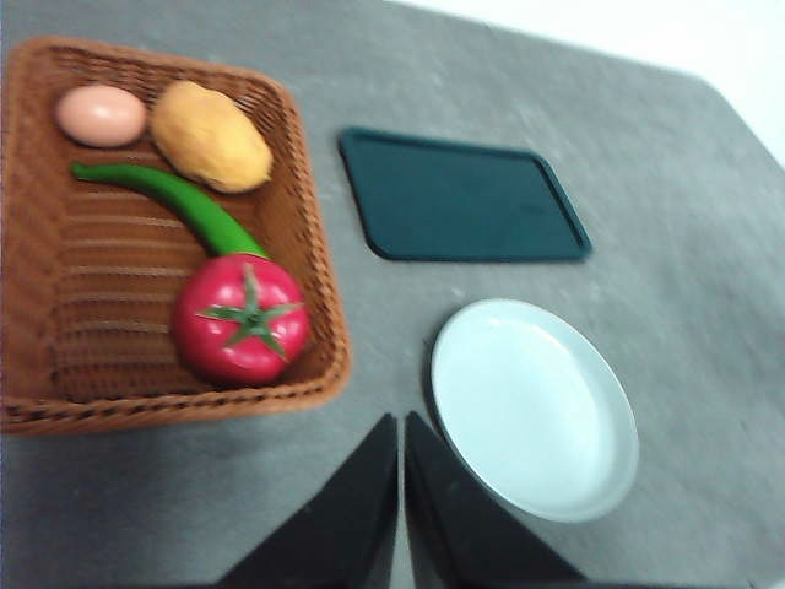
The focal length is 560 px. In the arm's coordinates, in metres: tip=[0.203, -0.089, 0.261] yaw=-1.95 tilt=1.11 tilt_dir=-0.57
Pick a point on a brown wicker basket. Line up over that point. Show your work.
Brown wicker basket: pixel (317, 323)
Going straight down, the gripper lands: below the image
Error right in the image ≈ 0.009 m
Error up in the image ≈ 0.166 m
Image right, in the arm's axes = (cos(yaw), sin(yaw)) = (cos(-1.95), sin(-1.95)) = (-0.370, -0.929)
Image up, in the arm's axes = (-sin(yaw), cos(yaw)) = (0.929, -0.370)
Move = error right × image right + error up × image up = 0.009 × (-0.370, -0.929) + 0.166 × (0.929, -0.370) = (0.151, -0.070) m
New position = tip + move = (0.203, -0.089) + (0.151, -0.070) = (0.354, -0.159) m
Length of the move = √(0.151² + (-0.070)²) = 0.166 m
Lined up to begin with (within 0.02 m)? 0.166 ≥ 0.02, so no
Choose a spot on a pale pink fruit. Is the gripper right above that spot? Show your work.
Pale pink fruit: pixel (102, 114)
Going straight down, the gripper lands: below the image
Error right in the image ≈ -0.162 m
Error up in the image ≈ 0.298 m
Image right, in the arm's axes = (cos(yaw), sin(yaw)) = (cos(-1.95), sin(-1.95)) = (-0.370, -0.929)
Image up, in the arm's axes = (-sin(yaw), cos(yaw)) = (0.929, -0.370)
Move = error right × image right + error up × image up = -0.162 × (-0.370, -0.929) + 0.298 × (0.929, -0.370) = (0.337, 0.040) m
New position = tip + move = (0.203, -0.089) + (0.337, 0.040) = (0.540, -0.049) m
Length of the move = √(0.337² + 0.040²) = 0.339 m
Lined up (within 0.02 m)? 0.339 ≥ 0.02, so no
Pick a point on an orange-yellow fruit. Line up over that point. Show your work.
Orange-yellow fruit: pixel (211, 134)
Going straight down, the gripper lands: below the image
Error right in the image ≈ -0.088 m
Error up in the image ≈ 0.290 m
Image right, in the arm's axes = (cos(yaw), sin(yaw)) = (cos(-1.95), sin(-1.95)) = (-0.370, -0.929)
Image up, in the arm's axes = (-sin(yaw), cos(yaw)) = (0.929, -0.370)
Move = error right × image right + error up × image up = -0.088 × (-0.370, -0.929) + 0.290 × (0.929, -0.370) = (0.302, -0.026) m
New position = tip + move = (0.203, -0.089) + (0.302, -0.026) = (0.505, -0.115) m
Length of the move = √(0.302² + (-0.026)²) = 0.303 m
Lined up to begin with (within 0.02 m)? 0.303 ≥ 0.02, so no
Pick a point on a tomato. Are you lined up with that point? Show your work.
Tomato: pixel (239, 323)
Going straight down, the gripper lands: below the image
Error right in the image ≈ -0.039 m
Error up in the image ≈ 0.135 m
Image right, in the arm's axes = (cos(yaw), sin(yaw)) = (cos(-1.95), sin(-1.95)) = (-0.370, -0.929)
Image up, in the arm's axes = (-sin(yaw), cos(yaw)) = (0.929, -0.370)
Move = error right × image right + error up × image up = -0.039 × (-0.370, -0.929) + 0.135 × (0.929, -0.370) = (0.140, -0.014) m
New position = tip + move = (0.203, -0.089) + (0.140, -0.014) = (0.343, -0.103) m
Length of the move = √(0.140² + (-0.014)²) = 0.141 m
Lined up (within 0.02 m)? 0.141 ≥ 0.02, so no
